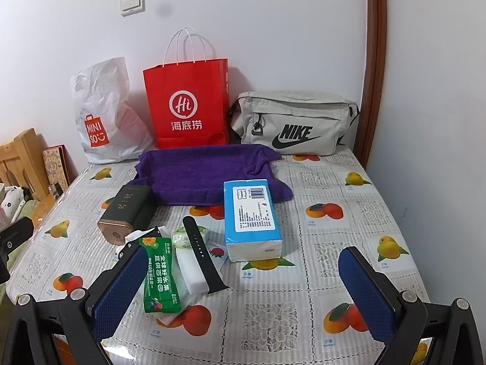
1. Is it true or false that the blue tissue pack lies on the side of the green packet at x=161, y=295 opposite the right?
false
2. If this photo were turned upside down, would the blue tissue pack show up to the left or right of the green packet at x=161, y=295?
left
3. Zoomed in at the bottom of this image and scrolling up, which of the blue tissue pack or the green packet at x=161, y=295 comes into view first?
the green packet
